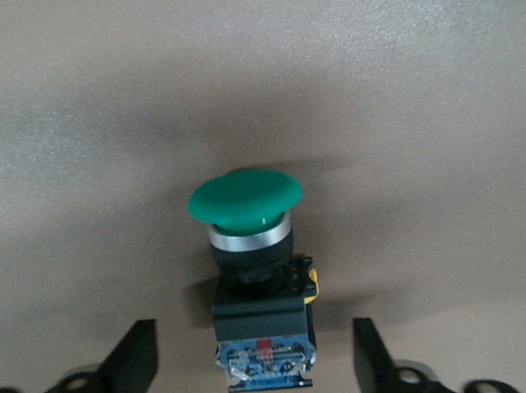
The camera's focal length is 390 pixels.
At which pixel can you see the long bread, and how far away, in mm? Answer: The camera can't see the long bread from here.
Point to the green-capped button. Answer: 250,270
